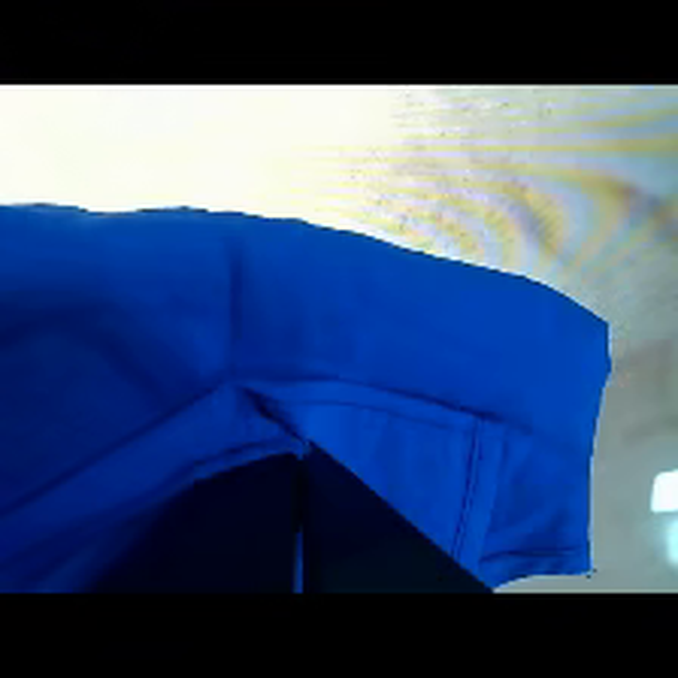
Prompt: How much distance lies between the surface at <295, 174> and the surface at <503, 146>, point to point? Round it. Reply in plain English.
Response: 2 in

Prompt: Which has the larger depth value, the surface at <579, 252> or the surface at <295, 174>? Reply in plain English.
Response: The surface at <579, 252> is the more distant one.

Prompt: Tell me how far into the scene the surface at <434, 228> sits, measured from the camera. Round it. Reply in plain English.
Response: Depth: 7 in.

